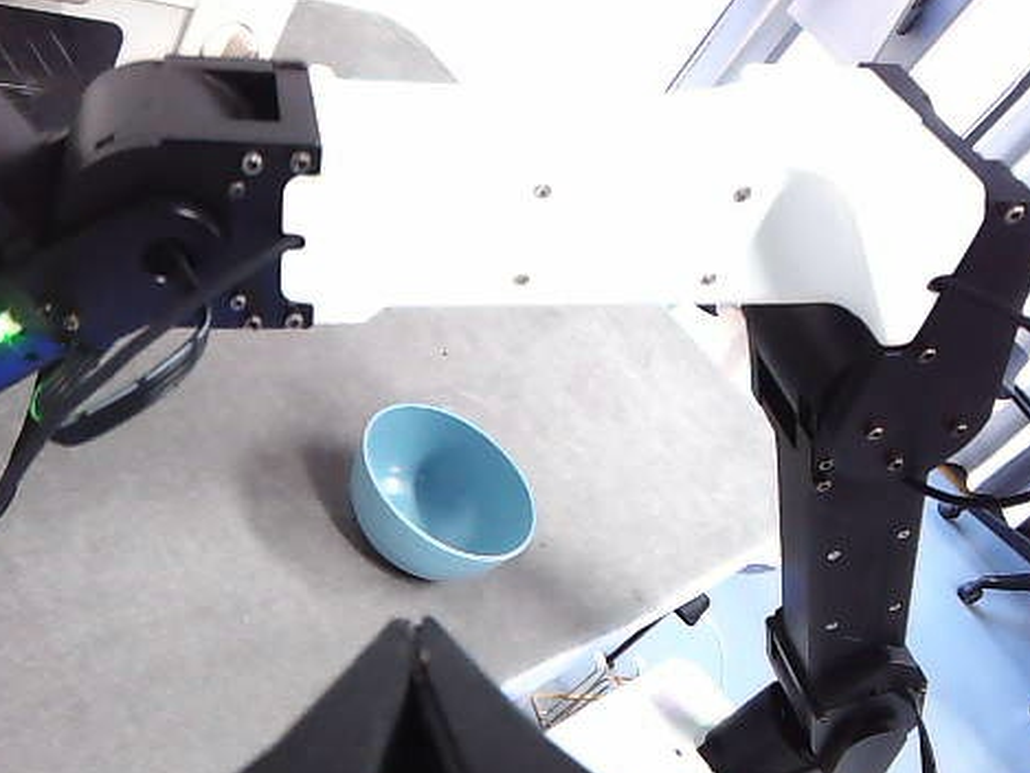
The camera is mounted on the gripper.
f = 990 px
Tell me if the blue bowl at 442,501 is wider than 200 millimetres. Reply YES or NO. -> NO
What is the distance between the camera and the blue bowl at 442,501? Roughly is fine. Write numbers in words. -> six hundred forty-five millimetres
